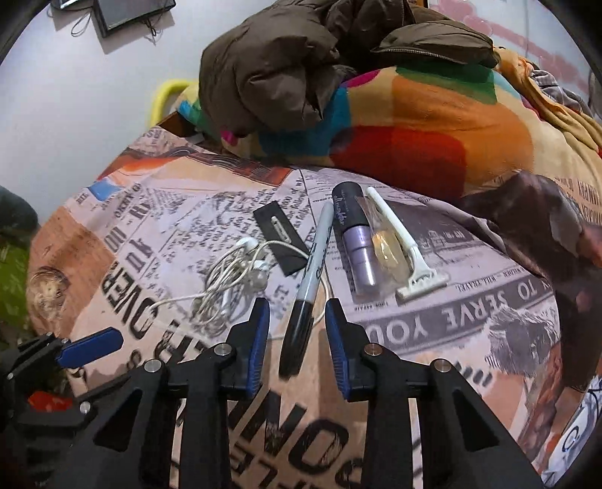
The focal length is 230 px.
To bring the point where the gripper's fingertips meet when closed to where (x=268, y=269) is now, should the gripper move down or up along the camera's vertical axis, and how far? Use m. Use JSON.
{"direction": "up", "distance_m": 0.021}

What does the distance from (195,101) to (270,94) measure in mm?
437

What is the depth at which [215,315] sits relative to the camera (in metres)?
0.161

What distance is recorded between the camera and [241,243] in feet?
0.633

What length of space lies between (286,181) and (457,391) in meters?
0.220

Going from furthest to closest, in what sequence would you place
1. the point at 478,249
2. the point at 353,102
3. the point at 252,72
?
the point at 353,102 → the point at 252,72 → the point at 478,249

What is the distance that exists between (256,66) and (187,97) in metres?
0.477

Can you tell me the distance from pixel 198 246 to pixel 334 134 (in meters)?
0.211

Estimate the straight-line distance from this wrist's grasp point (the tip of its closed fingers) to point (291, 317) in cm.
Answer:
1.5

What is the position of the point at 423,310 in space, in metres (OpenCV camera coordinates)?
(0.087, 0.042, 0.135)

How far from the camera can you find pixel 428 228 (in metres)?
0.169

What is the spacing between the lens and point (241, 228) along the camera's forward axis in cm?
20.4

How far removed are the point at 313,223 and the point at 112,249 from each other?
26.1 centimetres

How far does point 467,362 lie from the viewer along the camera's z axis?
10.6 cm

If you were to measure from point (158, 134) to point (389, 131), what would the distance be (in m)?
0.561

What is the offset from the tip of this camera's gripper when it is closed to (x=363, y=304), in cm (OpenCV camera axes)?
(4.6, 0.1, 1.7)

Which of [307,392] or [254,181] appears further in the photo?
[254,181]

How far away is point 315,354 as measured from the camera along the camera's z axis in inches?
5.27

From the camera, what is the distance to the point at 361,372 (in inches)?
2.63

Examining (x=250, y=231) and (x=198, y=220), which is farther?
(x=198, y=220)

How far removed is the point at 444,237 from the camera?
16.0 centimetres

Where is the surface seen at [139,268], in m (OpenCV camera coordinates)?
(-0.162, 0.021, 0.206)

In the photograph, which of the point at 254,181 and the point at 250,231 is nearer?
the point at 250,231

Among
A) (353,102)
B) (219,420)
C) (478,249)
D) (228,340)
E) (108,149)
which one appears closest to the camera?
(219,420)

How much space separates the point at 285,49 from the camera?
16.3 cm

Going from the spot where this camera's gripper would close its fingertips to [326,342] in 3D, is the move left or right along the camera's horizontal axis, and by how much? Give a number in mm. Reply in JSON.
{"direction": "right", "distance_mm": 19}

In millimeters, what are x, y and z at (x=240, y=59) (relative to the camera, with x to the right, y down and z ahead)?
(-52, -189, 170)
